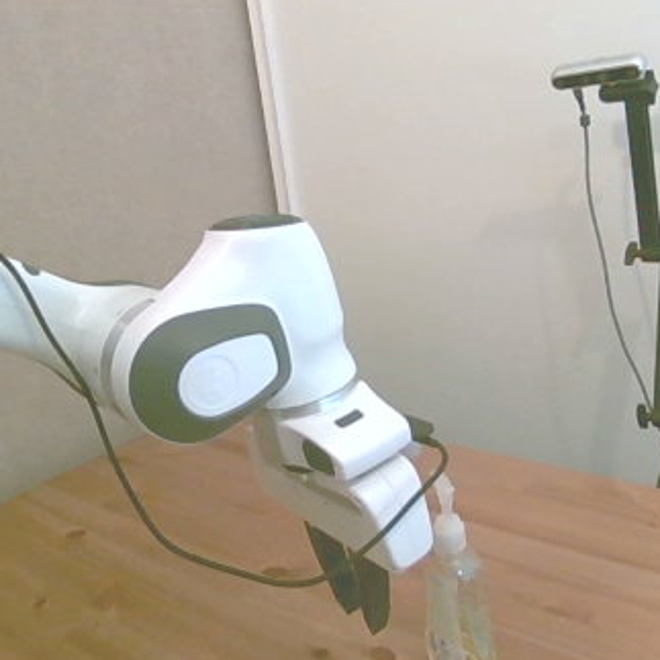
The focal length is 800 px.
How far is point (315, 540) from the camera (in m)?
0.673
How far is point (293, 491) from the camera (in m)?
0.654
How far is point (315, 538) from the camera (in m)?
0.671
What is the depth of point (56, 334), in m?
0.569
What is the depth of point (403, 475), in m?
0.554
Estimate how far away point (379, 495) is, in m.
0.542
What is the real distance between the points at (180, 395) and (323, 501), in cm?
17.4
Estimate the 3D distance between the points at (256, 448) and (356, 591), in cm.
15.1
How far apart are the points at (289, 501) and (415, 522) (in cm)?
14.9
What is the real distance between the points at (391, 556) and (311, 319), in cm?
17.2
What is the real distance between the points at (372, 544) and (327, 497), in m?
0.053
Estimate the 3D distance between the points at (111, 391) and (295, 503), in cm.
20.5
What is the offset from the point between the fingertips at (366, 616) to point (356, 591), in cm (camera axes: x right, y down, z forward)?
-0.8, -1.4, 1.8
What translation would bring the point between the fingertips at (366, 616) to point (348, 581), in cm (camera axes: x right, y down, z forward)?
-1.5, -2.5, 1.1
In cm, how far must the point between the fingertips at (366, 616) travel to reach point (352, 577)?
3.3
